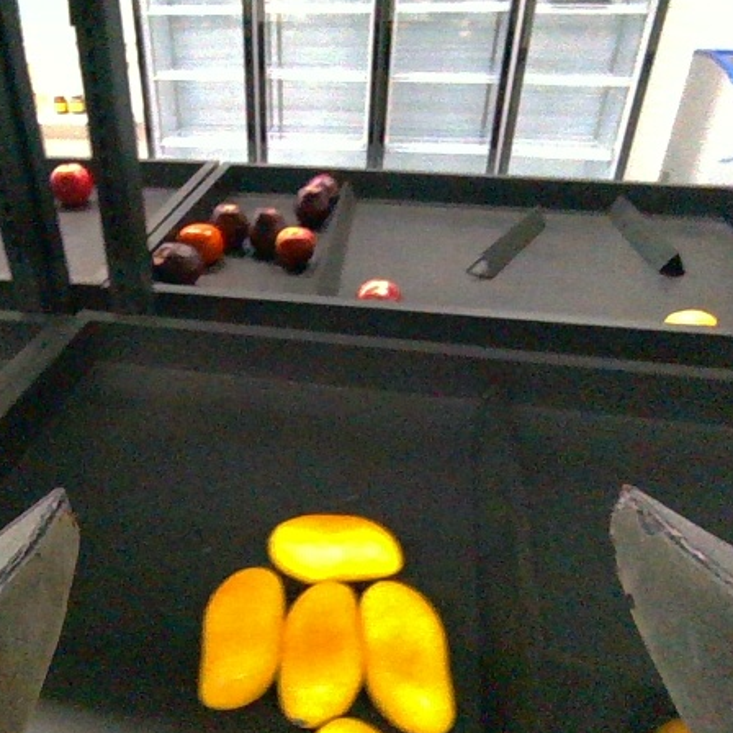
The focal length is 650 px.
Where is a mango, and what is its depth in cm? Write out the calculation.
Position in the image: (314, 548)
Opposite edges: (269, 550), (399, 545)
Span in pixels = √((399 − 269)² + (550 − 545)²) = 130 px
True span ≈ 11.8 cm
Distance = focal length × true span ÷ span in pixels = 650 × 11.8 ÷ 130 = 59.0 cm
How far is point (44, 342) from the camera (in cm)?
85.1
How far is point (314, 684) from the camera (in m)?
0.466
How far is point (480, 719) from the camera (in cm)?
46.0
